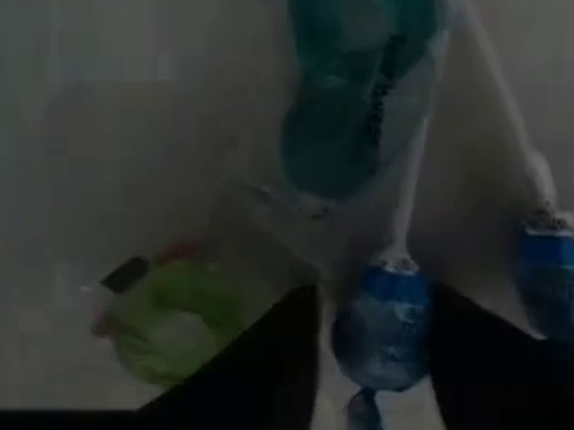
What is the depth value of the teal-wrapped candy at pixel (354, 64) in cm? Return JSON. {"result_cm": 8.6}
Please tell me the depth of the spot at pixel (231, 204) as seen from the camera. Report lengths in cm. Return JSON. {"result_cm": 9.7}
What distance is there between the spot at pixel (231, 204) and the teal-wrapped candy at pixel (354, 64) in cm? Return JSON. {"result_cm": 3.4}
What distance is there between the spot at pixel (347, 64) and the spot at pixel (125, 242) in cm? Return JSON. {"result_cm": 5.2}
What is the depth value of the spot at pixel (125, 242) in cm? Return JSON. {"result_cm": 10.0}
I want to know how far the spot at pixel (200, 15) is from the camera. Report lengths in cm. Return JSON. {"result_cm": 8.7}
Depth reading at the spot at pixel (163, 43) in cm? Return JSON. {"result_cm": 8.9}
